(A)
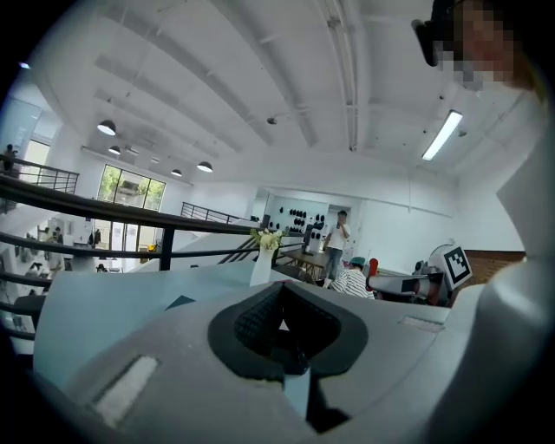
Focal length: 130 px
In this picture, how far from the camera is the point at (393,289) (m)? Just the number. 0.15
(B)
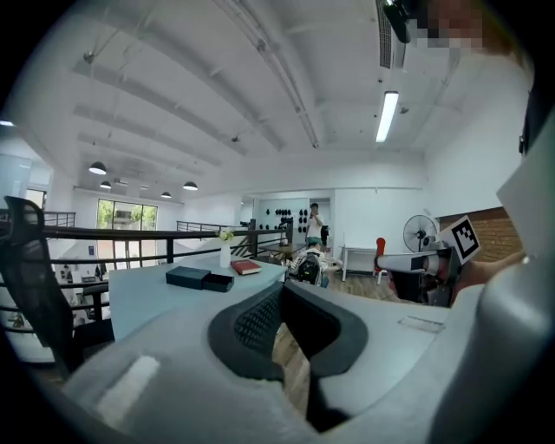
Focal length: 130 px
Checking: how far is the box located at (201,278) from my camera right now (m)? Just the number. 0.63
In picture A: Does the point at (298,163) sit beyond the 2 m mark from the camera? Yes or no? yes
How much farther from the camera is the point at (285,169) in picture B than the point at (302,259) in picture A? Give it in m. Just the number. 2.35
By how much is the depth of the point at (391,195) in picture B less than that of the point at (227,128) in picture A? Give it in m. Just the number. 0.95
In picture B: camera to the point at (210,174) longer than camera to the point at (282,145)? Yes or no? yes
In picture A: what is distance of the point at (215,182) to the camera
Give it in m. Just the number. 5.33
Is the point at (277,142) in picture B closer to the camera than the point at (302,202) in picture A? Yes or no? yes
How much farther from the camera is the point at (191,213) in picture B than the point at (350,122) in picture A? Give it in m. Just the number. 3.95
